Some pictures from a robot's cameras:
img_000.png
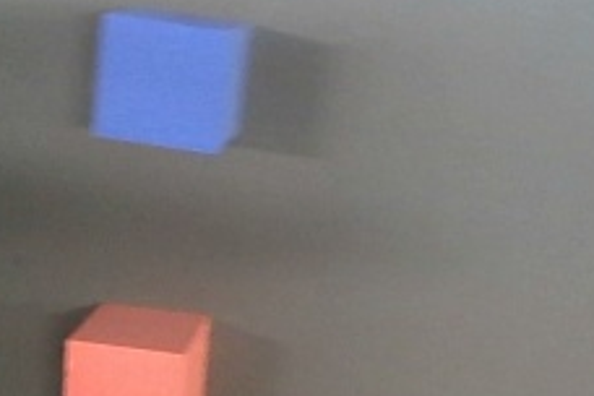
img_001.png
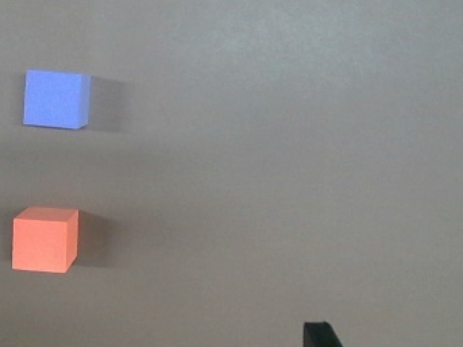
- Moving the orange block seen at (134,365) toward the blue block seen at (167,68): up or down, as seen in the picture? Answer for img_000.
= up
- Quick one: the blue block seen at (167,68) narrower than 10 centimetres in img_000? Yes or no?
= yes
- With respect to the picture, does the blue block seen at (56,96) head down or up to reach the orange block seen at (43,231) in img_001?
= down
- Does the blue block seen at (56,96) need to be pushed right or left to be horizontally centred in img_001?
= right
